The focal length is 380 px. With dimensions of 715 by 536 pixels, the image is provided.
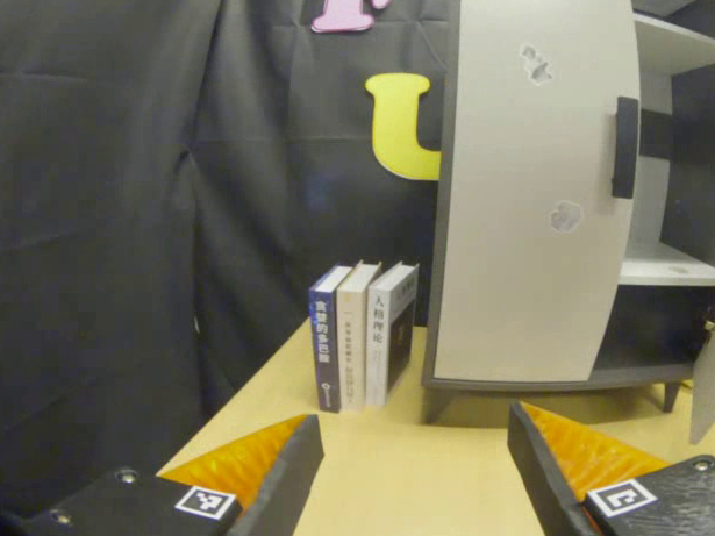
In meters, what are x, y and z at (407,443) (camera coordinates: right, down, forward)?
(0.073, 0.344, 0.569)

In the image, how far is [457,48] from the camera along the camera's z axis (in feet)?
1.304

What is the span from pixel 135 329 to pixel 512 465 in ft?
3.002

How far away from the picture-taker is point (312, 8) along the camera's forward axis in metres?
0.940

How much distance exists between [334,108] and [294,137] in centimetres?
15.2

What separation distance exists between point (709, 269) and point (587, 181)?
35.4cm

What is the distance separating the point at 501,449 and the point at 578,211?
0.458m

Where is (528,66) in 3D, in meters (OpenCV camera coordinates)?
(0.219, -0.299, 0.383)

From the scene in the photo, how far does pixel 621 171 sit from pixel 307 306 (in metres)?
0.991

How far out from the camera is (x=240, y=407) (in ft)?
2.096

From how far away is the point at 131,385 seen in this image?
0.821 meters

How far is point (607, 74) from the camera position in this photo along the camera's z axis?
354 mm

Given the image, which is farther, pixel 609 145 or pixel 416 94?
pixel 416 94

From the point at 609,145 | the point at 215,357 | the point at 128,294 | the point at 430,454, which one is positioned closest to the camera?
the point at 609,145

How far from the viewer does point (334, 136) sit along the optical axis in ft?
3.323

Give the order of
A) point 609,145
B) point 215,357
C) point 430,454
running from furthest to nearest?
point 215,357, point 430,454, point 609,145

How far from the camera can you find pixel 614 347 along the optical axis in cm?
58.1

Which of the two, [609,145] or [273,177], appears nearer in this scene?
[609,145]

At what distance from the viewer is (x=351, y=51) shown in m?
0.950

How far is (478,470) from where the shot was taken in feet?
1.605

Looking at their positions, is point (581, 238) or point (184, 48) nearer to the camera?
point (581, 238)

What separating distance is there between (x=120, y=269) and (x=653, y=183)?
1281mm

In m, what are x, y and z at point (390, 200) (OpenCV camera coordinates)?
(0.090, -0.216, 1.034)
